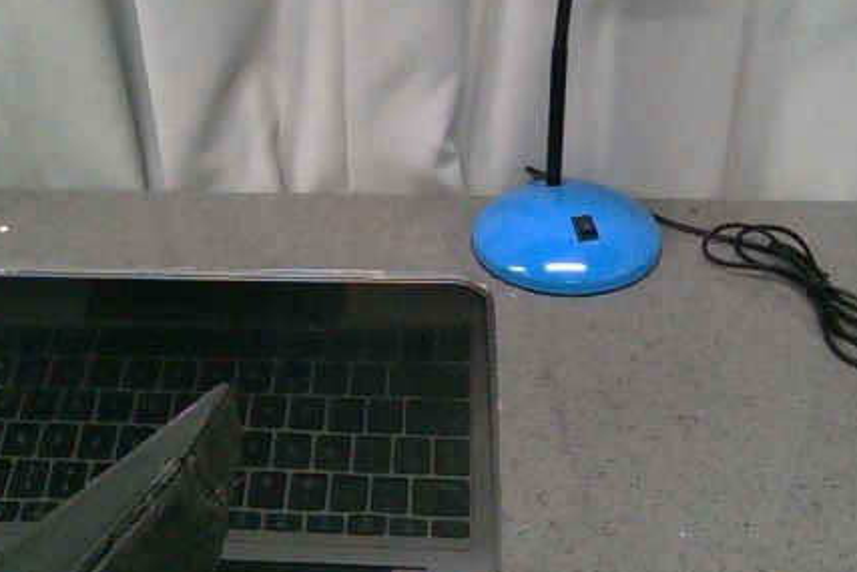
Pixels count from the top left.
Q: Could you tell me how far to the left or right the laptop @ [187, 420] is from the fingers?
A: 41 millimetres left
